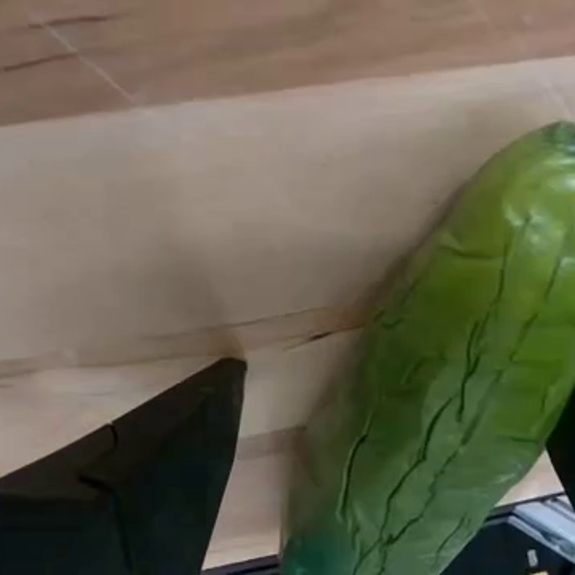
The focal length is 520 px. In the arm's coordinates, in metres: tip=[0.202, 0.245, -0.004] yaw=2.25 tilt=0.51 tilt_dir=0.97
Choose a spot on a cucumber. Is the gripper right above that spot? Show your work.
Cucumber: at (424, 440)
Where the gripper would land: (394, 375)
Error right in the image ≈ 0.000 m
Error up in the image ≈ 0.011 m (measured parallel to the ground, though from here the point appears below the landing spot)
Image right, in the arm's axes = (cos(yaw), sin(yaw)) = (cos(2.25), sin(2.25)) = (-0.628, 0.778)
Image up, in the arm's axes = (-sin(yaw), cos(yaw)) = (-0.778, -0.628)
Move = error right × image right + error up × image up = 0.000 × (-0.628, 0.778) + 0.011 × (-0.778, -0.628) = (-0.009, -0.007) m
New position = tip + move = (0.202, 0.245) + (-0.009, -0.007) = (0.193, 0.238) m
Distance to move = √((-0.009)² + (-0.007)²) = 0.011 m
Lined up (within 0.02 m)? 0.011 < 0.02, so yes
